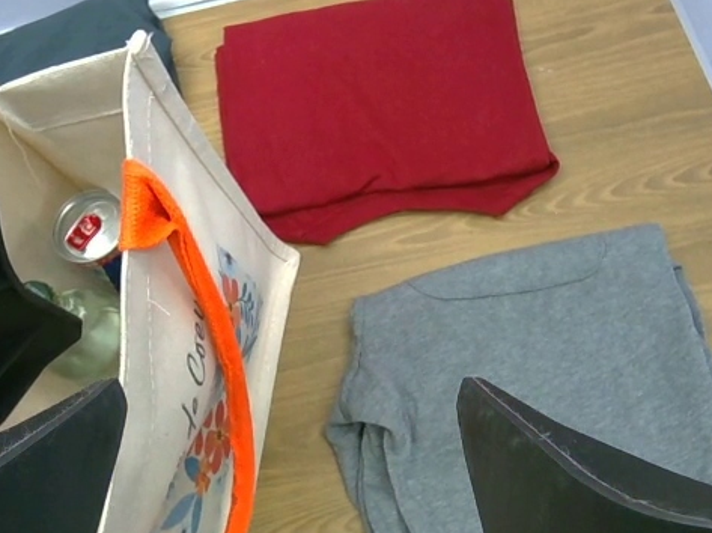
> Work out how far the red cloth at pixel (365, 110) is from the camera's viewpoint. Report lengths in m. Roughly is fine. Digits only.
0.51
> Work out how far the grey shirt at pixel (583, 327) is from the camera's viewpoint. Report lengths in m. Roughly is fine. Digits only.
0.41
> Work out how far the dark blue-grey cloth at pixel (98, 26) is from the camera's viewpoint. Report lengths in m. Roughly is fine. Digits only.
0.57
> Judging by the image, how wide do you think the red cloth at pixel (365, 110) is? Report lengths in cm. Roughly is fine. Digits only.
26
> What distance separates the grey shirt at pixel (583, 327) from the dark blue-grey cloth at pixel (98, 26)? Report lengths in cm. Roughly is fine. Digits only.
52
